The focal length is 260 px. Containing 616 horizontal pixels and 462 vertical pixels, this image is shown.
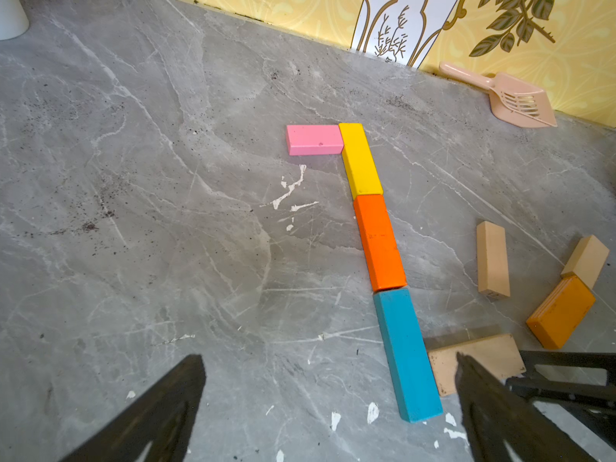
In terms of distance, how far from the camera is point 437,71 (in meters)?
0.42

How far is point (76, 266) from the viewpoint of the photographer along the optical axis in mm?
206

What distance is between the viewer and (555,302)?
24.4 centimetres

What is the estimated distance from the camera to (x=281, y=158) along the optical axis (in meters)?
0.28

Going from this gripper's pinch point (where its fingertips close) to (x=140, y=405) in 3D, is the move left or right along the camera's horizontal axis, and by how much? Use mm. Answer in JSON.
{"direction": "left", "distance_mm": 52}

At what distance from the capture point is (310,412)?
191mm

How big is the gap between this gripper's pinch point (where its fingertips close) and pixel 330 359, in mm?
121

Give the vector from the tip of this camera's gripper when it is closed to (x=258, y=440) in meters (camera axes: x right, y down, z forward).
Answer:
(-0.039, 0.084, 0.084)

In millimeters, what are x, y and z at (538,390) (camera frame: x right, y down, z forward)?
(174, 112, 186)

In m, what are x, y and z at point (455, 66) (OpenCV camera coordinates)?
(0.229, -0.240, 0.380)

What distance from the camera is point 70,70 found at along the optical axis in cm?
27.6

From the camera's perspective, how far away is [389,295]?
223 millimetres

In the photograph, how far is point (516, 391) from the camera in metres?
0.20

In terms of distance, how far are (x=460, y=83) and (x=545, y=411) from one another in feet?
1.37

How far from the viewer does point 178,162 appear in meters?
0.26

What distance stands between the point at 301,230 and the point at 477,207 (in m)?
0.22

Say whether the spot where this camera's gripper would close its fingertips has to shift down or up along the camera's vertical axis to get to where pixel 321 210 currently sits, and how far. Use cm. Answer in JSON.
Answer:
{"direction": "up", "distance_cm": 6.8}

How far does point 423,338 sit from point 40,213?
1.076ft

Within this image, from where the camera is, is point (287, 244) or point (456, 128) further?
point (456, 128)

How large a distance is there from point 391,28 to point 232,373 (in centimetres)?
47.0

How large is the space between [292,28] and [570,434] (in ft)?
1.83

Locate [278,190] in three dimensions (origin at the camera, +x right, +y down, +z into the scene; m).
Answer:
(-0.029, -0.039, 0.261)

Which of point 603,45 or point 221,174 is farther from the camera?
point 603,45

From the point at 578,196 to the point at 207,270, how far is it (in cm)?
48.7

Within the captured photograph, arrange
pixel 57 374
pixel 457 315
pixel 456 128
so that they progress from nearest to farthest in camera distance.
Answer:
pixel 57 374 < pixel 457 315 < pixel 456 128

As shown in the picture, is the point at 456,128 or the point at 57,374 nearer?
the point at 57,374

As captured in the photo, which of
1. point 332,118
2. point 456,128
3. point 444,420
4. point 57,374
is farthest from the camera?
point 456,128
